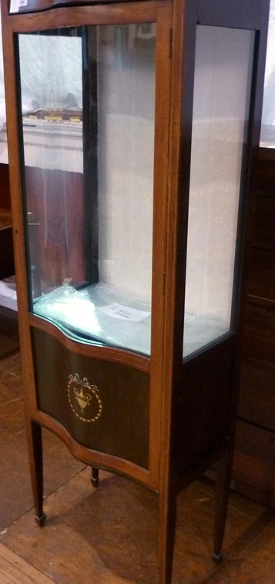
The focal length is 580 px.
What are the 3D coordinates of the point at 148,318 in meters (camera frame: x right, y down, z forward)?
(0.02, 0.06, 1.24)

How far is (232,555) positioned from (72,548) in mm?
409

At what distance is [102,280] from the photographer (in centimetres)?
152

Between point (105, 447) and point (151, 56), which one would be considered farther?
point (105, 447)

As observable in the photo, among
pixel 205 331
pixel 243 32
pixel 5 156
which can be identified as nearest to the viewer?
pixel 243 32

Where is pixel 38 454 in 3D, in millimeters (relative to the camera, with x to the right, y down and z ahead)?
(-252, 415, 1490)

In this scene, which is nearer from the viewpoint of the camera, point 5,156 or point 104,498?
point 104,498

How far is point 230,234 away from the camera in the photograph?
1.17 m

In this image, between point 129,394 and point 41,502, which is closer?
point 129,394

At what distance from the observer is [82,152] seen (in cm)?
144

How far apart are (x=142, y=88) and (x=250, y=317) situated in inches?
24.5

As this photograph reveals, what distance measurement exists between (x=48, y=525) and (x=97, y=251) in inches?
29.7

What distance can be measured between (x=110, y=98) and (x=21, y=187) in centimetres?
32

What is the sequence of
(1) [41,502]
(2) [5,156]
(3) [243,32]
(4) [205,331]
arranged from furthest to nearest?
1. (2) [5,156]
2. (1) [41,502]
3. (4) [205,331]
4. (3) [243,32]

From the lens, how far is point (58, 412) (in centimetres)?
136

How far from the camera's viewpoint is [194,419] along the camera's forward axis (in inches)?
47.1

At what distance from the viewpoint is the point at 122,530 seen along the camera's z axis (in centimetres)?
157

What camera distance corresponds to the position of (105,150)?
1.40 meters

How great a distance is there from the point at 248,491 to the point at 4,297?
162cm

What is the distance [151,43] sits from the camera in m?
0.99

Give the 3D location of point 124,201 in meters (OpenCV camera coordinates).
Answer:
(-0.03, -0.21, 1.36)

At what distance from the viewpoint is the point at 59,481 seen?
5.75 ft

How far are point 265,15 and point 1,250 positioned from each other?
5.15 ft
